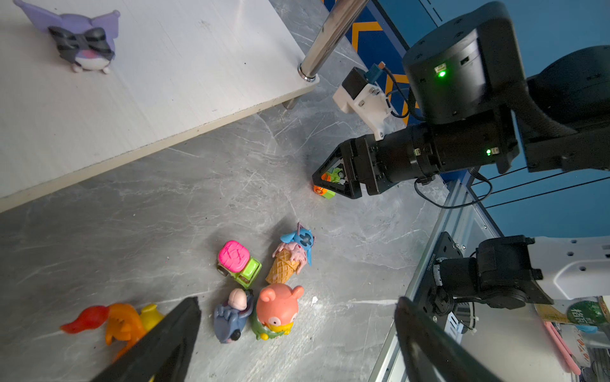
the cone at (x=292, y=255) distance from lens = 24.6 cm
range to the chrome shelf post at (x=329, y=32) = 26.0 cm
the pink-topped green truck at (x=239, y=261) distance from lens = 21.7 cm
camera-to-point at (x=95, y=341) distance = 17.6 cm
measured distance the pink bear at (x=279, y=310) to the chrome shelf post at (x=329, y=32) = 29.4 cm
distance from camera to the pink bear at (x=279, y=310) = 19.8 cm
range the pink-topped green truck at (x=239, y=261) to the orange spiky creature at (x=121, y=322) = 9.5 cm
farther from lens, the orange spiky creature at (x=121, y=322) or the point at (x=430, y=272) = the point at (x=430, y=272)
